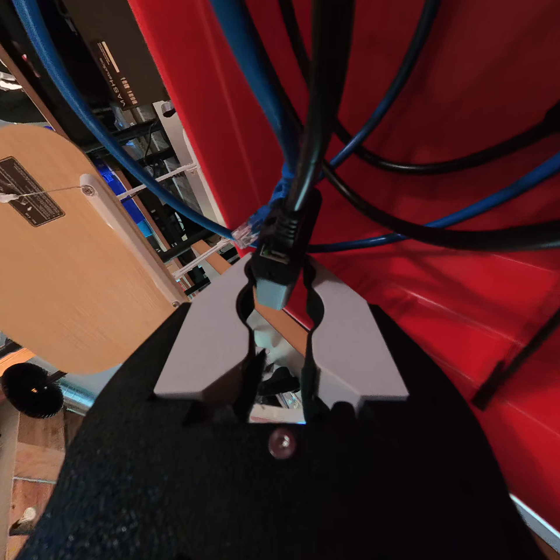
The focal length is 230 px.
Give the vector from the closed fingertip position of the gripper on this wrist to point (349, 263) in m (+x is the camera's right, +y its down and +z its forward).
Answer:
(0.052, 0.004, 0.028)

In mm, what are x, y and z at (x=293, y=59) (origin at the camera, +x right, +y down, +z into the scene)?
(7, -115, 123)

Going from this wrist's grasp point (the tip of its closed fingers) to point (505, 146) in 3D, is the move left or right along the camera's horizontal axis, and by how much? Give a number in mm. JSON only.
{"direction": "right", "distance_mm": 91}

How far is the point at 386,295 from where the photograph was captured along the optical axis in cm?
15.1

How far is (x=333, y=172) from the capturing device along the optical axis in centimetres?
12.3

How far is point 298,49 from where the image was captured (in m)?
0.111

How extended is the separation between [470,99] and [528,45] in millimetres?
21

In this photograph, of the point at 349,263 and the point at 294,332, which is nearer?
the point at 349,263

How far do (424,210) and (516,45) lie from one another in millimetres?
77

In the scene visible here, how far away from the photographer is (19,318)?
33.1 centimetres

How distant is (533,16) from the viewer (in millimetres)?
81

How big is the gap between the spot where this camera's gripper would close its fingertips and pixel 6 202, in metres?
0.341

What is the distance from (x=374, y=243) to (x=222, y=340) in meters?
0.094

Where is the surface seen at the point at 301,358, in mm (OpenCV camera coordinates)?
(31, 113, 340)

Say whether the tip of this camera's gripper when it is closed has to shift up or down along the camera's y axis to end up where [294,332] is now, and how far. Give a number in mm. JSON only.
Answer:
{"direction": "down", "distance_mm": 96}

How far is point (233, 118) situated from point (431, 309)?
0.493 ft

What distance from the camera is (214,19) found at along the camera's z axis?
99mm

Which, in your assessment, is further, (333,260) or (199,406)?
(333,260)

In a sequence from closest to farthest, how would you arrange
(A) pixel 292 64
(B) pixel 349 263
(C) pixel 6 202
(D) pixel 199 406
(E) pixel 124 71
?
(D) pixel 199 406, (A) pixel 292 64, (B) pixel 349 263, (C) pixel 6 202, (E) pixel 124 71

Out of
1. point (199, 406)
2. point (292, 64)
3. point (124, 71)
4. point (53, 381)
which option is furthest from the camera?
point (53, 381)

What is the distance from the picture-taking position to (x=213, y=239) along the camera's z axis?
261.9 cm

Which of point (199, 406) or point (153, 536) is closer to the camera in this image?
point (153, 536)

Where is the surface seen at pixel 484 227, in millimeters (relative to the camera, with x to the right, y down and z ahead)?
(113, -29, 130)

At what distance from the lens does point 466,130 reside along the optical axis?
112 mm

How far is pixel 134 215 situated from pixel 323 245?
174.9 cm

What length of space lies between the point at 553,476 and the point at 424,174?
0.429ft

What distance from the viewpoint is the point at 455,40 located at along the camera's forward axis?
99mm
